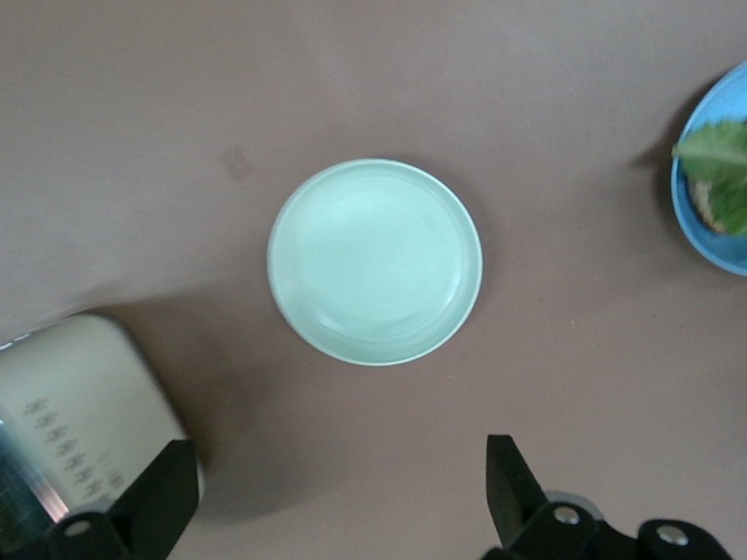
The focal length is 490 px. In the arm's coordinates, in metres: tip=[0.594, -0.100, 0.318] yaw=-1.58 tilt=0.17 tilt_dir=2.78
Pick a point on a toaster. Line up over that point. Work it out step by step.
Toaster: pixel (70, 421)
Spot straight below the gripper: (384, 247)
Error right in the image ≈ -0.249 m
Error up in the image ≈ -0.112 m
Image right, in the arm's axes = (cos(yaw), sin(yaw)) = (cos(-1.58), sin(-1.58)) = (-0.009, -1.000)
Image up, in the arm's axes = (-sin(yaw), cos(yaw)) = (1.000, -0.009)
Move = error right × image right + error up × image up = -0.249 × (-0.009, -1.000) + (-0.112) × (1.000, -0.009) = (-0.110, 0.250) m
New position = tip + move = (0.594, -0.100) + (-0.110, 0.250) = (0.484, 0.150) m
Distance to move = √((-0.110)² + 0.250²) = 0.273 m
Lined up before moving (within 0.02 m)? 0.273 ≥ 0.02, so no
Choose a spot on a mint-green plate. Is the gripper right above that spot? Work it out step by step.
Mint-green plate: pixel (375, 261)
Spot straight below the gripper: (384, 247)
Error right in the image ≈ -0.009 m
Error up in the image ≈ -0.014 m
Image right, in the arm's axes = (cos(yaw), sin(yaw)) = (cos(-1.58), sin(-1.58)) = (-0.009, -1.000)
Image up, in the arm's axes = (-sin(yaw), cos(yaw)) = (1.000, -0.009)
Move = error right × image right + error up × image up = -0.009 × (-0.009, -1.000) + (-0.014) × (1.000, -0.009) = (-0.014, 0.009) m
New position = tip + move = (0.594, -0.100) + (-0.014, 0.009) = (0.580, -0.091) m
Distance to move = √((-0.014)² + 0.009²) = 0.017 m
Lined up (within 0.02 m)? 0.017 < 0.02, so yes
